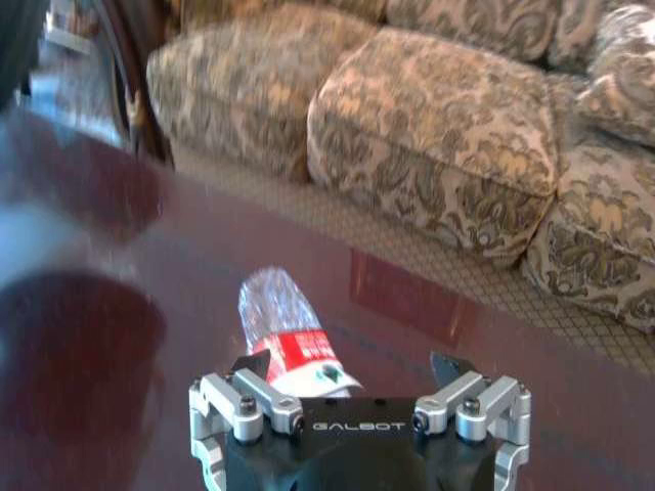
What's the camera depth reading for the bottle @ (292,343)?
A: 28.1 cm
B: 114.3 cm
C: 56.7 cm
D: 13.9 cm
A
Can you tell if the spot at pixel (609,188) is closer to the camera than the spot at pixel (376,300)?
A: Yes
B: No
B
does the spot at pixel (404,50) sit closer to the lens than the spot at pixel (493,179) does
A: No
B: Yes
A
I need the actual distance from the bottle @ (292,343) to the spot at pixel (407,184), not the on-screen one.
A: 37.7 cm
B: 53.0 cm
B
